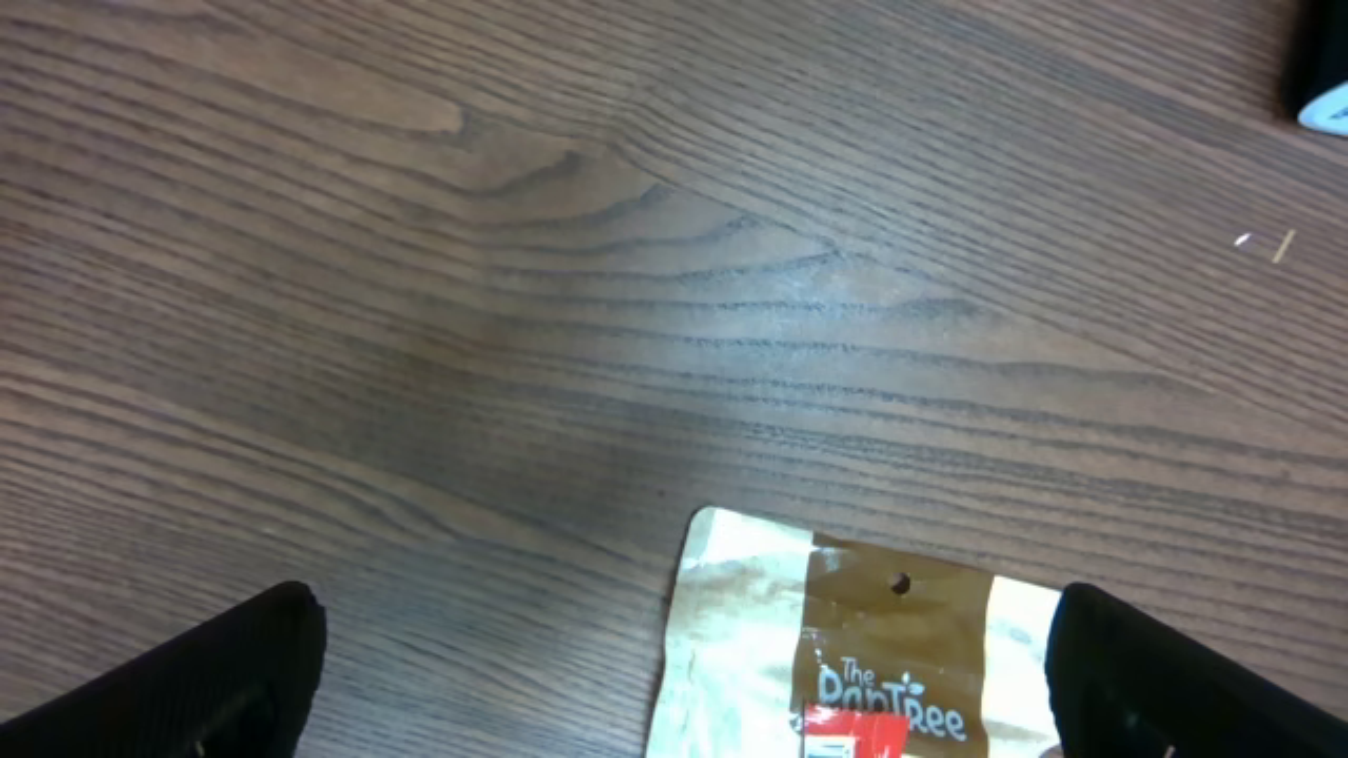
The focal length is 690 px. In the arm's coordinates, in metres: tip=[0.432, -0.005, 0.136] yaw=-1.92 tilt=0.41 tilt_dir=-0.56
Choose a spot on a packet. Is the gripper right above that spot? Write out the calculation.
Packet: at (830, 622)
Where the gripper would land: (636, 452)
Error right in the image ≈ 0.070 m
Error up in the image ≈ -0.062 m
Image right, in the arm's axes = (cos(yaw), sin(yaw)) = (cos(-1.92), sin(-1.92)) = (-0.342, -0.940)
Image up, in the arm's axes = (-sin(yaw), cos(yaw)) = (0.940, -0.342)
Move = error right × image right + error up × image up = 0.070 × (-0.342, -0.940) + (-0.062) × (0.940, -0.342) = (-0.082, -0.045) m
Target = tip + move = (0.432, -0.005) + (-0.082, -0.045) = (0.350, -0.050) m
Distance to move = √((-0.082)² + (-0.045)²) = 0.094 m
Lined up (within 0.02 m)? 0.094 ≥ 0.02, so no
